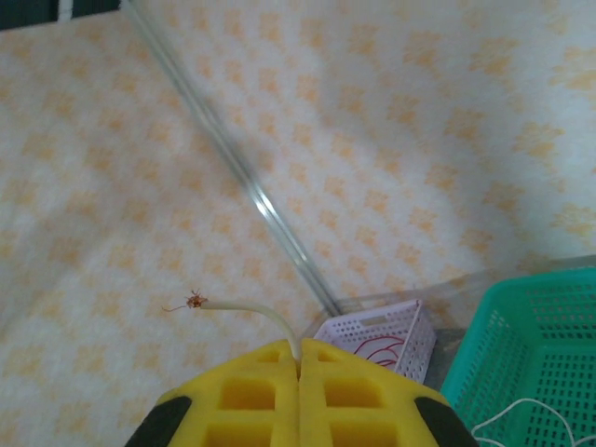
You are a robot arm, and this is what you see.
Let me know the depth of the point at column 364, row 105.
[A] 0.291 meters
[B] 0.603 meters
B
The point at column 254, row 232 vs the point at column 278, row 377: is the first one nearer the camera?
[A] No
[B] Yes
A
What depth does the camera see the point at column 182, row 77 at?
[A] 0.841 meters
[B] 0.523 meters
A
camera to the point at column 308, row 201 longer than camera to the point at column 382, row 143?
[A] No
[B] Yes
B
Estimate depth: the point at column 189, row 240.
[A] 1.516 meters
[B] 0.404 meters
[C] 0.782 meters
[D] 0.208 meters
C
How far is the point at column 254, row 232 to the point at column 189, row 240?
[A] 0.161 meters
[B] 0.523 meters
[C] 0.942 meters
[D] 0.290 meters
A
